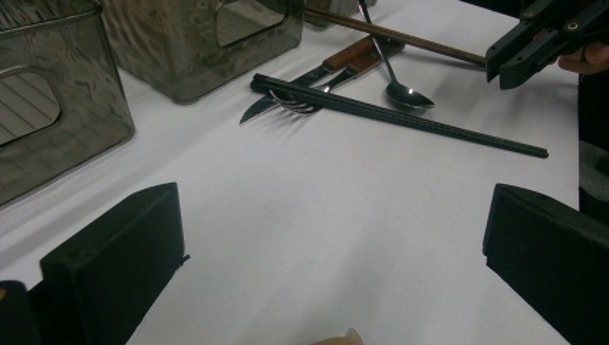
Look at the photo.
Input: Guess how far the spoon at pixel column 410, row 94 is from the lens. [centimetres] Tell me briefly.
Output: About 25.8 cm.
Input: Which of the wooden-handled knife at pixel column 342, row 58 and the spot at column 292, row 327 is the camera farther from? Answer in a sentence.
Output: It's the wooden-handled knife at pixel column 342, row 58.
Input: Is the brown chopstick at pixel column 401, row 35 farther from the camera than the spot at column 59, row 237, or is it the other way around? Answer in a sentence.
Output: The brown chopstick at pixel column 401, row 35 is deeper.
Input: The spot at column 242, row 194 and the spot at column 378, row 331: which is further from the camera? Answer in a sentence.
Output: I'd go with the spot at column 242, row 194.
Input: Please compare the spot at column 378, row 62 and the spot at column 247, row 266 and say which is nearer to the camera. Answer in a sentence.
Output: The nearer one is the spot at column 247, row 266.
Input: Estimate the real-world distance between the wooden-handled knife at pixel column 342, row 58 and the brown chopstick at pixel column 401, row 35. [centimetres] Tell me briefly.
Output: Looks like 7.7 cm.
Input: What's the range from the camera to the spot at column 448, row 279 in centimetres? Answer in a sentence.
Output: That's 15.8 cm.
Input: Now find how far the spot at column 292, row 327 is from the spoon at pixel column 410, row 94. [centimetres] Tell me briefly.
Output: Roughly 20.4 cm.
